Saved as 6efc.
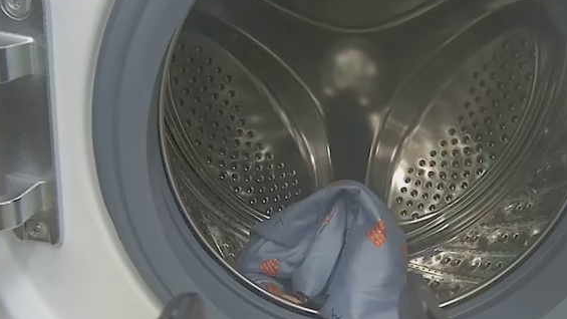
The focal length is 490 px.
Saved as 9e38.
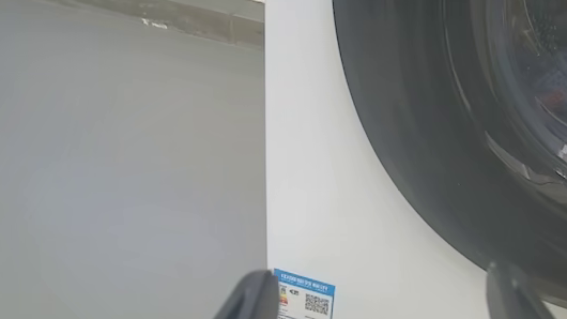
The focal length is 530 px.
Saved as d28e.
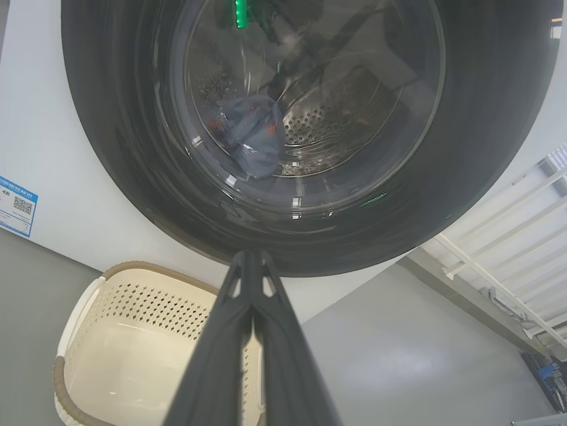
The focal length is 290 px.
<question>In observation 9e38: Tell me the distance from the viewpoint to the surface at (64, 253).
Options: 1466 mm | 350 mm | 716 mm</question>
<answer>716 mm</answer>
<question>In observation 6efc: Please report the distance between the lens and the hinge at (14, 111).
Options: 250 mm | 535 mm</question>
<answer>250 mm</answer>
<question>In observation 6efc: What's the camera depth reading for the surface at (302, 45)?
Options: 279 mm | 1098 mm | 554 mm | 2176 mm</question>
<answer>554 mm</answer>
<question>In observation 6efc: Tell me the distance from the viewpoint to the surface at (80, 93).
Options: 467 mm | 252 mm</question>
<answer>252 mm</answer>
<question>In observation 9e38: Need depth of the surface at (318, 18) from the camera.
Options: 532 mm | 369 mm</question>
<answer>369 mm</answer>
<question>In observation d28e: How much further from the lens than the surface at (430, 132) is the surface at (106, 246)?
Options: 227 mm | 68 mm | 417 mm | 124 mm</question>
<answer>124 mm</answer>
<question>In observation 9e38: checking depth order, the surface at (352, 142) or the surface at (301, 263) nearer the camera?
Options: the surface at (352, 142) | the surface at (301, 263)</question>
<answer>the surface at (352, 142)</answer>
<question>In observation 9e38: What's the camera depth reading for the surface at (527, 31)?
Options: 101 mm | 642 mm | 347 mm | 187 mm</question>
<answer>347 mm</answer>
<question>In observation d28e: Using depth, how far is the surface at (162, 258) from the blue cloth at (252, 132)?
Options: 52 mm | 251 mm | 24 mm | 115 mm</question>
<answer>251 mm</answer>
